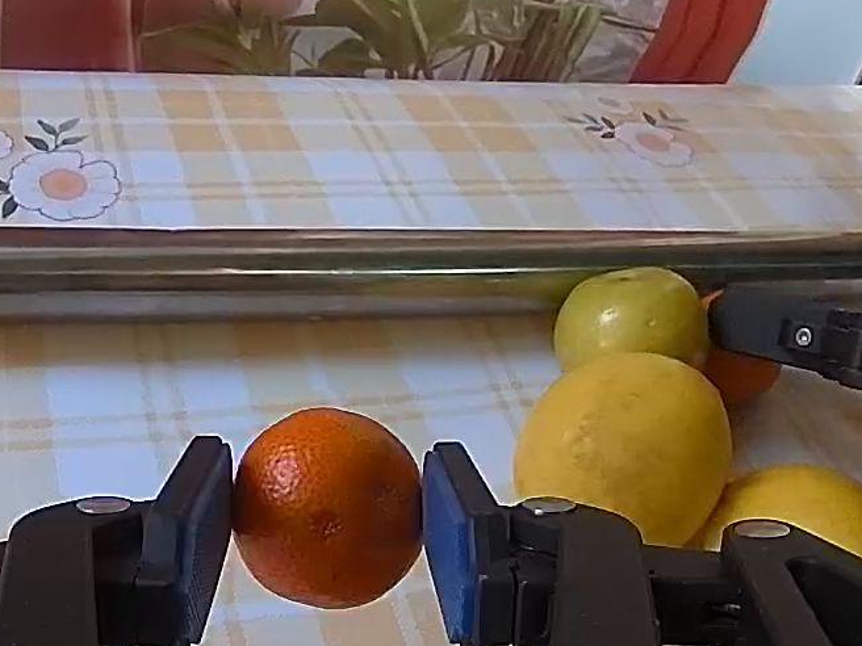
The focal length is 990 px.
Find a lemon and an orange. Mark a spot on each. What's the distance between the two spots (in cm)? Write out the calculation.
Lemon: pixel (627, 433), depth ≈ 22.6 cm
Orange: pixel (327, 493), depth ≈ 13.8 cm
Gap in the image plane ≈ 7.4 cm
Depth gap = 22.6 - 13.8 = 8.8 cm
Total distance = √(gap in the image plane² + depth gap²) = √(7.4² + 8.8²) = 11.5 cm
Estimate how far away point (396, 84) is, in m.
0.45
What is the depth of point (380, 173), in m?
0.38
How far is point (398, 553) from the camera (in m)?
0.14
